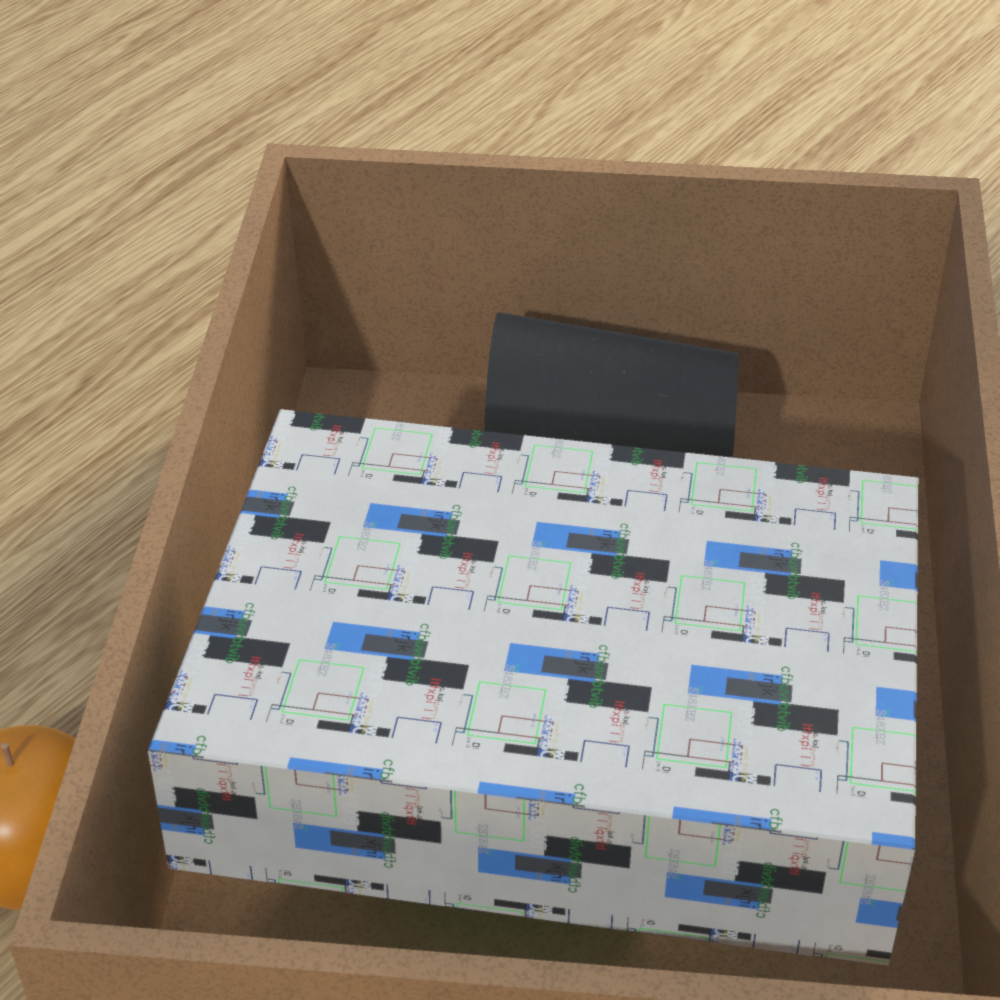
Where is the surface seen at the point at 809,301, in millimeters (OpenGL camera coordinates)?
(135, 87, -864)

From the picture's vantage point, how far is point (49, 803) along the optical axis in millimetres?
678

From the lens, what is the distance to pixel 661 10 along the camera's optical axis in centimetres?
114.9

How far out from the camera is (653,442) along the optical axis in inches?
31.90

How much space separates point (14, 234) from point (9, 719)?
12.59 inches

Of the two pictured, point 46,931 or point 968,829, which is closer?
point 46,931

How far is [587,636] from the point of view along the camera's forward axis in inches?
24.13

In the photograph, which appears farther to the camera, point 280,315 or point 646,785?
point 280,315

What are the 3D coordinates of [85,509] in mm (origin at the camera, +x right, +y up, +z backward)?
(-180, -4, -859)

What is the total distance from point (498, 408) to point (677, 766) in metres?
0.263

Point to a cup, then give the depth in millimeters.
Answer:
(609, 388), 807 millimeters

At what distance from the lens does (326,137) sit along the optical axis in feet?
3.477

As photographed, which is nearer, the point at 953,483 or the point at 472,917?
the point at 472,917

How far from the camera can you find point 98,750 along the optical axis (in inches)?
24.09

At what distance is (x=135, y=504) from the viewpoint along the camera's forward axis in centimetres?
86.1

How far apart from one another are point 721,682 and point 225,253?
47.4 cm

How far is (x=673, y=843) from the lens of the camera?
22.36 inches

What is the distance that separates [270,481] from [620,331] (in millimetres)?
266
